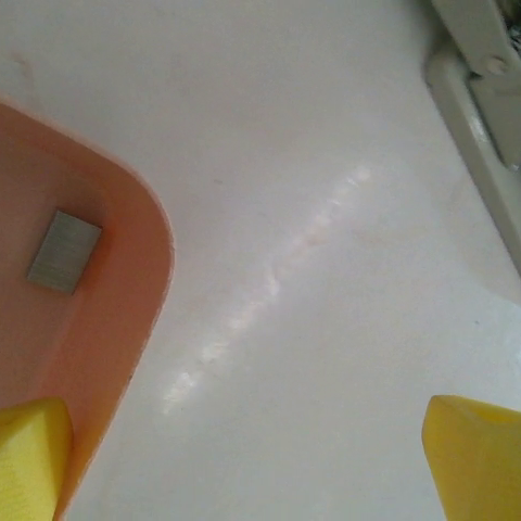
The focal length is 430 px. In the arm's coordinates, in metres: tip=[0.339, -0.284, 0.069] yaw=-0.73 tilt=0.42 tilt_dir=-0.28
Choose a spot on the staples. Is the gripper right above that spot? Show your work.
Staples: pixel (62, 253)
Where the gripper would land: (191, 333)
Error right in the image ≈ -0.035 m
Error up in the image ≈ 0.032 m
Image right, in the arm's axes = (cos(yaw), sin(yaw)) = (cos(-0.73), sin(-0.73)) = (0.745, -0.667)
Image up, in the arm's axes = (-sin(yaw), cos(yaw)) = (0.667, 0.745)
Move = error right × image right + error up × image up = -0.035 × (0.745, -0.667) + 0.032 × (0.667, 0.745) = (-0.005, 0.047) m
New position = tip + move = (0.339, -0.284) + (-0.005, 0.047) = (0.334, -0.237) m
Length of the move = √((-0.005)² + 0.047²) = 0.047 m
Lined up (within 0.02 m)? 0.047 ≥ 0.02, so no
